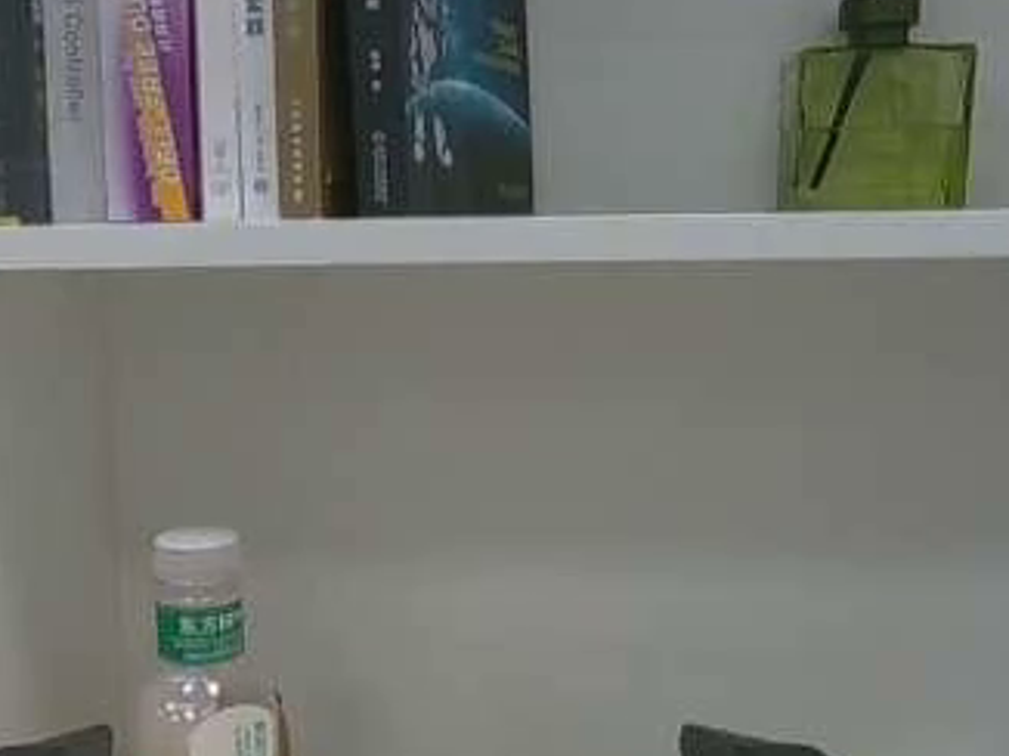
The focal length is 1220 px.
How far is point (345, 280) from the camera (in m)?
0.526
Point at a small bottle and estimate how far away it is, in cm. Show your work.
Location: (877, 103)
Edge pixels: (789, 97), (974, 106)
Size in the image = √((974 - 789)² + (106 - 97)²) = 185 px
Actual size ≈ 9.6 cm
Depth = focal length × actual size / size in the image = 1220 × 9.6 / 185 = 63.3 cm
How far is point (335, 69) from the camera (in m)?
0.529
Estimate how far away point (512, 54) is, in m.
0.661
